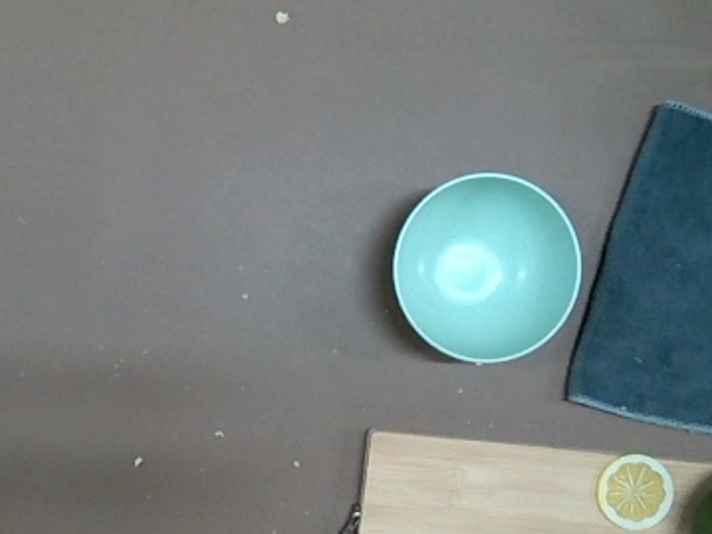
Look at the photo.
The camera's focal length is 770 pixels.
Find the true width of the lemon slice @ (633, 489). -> ~2.3 inches
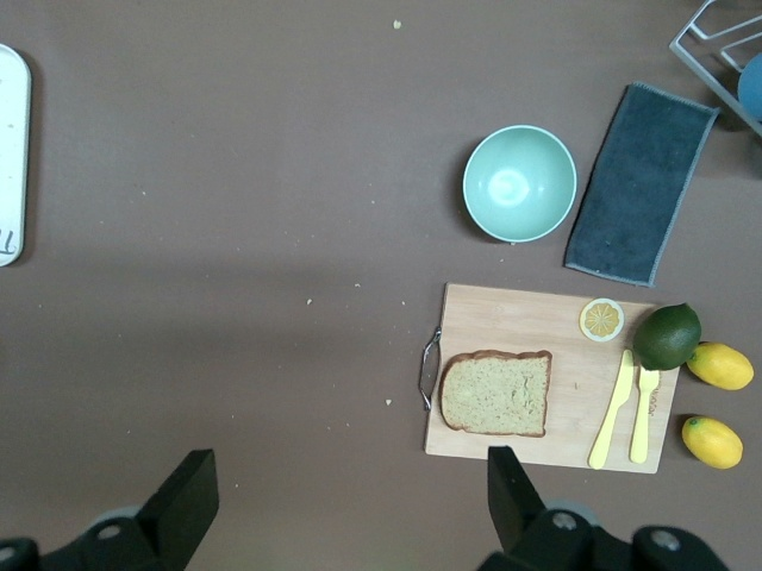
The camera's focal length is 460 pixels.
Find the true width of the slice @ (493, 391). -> ~5.5 inches
